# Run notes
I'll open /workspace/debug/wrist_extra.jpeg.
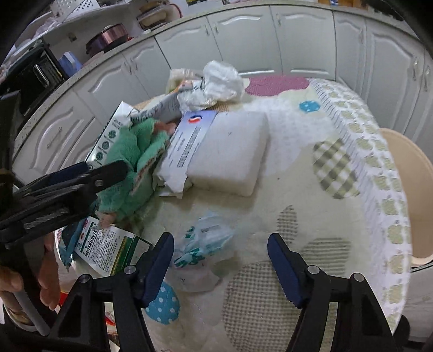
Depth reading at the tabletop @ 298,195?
13.0 centimeters
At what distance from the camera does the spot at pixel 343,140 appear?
14.5 centimeters
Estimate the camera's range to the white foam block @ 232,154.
13.9 centimeters
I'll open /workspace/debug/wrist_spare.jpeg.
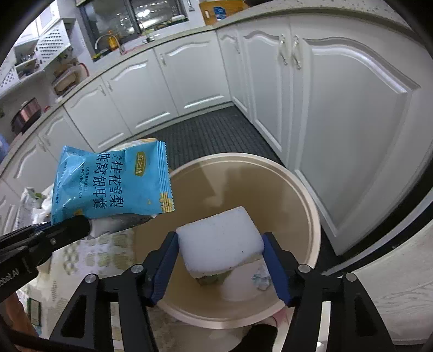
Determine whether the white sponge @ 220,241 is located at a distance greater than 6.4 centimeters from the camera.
yes
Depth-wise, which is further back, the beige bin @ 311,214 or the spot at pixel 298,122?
the spot at pixel 298,122
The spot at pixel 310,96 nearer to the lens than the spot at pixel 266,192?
no
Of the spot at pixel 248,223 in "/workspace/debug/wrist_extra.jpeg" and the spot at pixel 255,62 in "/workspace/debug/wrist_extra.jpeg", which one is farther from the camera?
the spot at pixel 255,62 in "/workspace/debug/wrist_extra.jpeg"
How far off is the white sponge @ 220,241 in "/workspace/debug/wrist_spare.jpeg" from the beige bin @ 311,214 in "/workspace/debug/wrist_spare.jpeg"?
14.5 centimeters
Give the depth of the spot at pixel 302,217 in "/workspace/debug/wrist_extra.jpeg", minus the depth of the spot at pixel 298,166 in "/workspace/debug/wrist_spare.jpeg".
-50.9 centimeters
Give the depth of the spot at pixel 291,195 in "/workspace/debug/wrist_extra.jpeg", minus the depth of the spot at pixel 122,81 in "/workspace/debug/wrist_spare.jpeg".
-87.5 centimeters
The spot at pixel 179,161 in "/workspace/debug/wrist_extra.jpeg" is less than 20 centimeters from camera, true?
yes
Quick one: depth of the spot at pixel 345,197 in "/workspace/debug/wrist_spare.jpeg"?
36.6 centimeters
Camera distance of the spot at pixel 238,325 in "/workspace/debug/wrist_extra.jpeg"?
8.4 centimeters
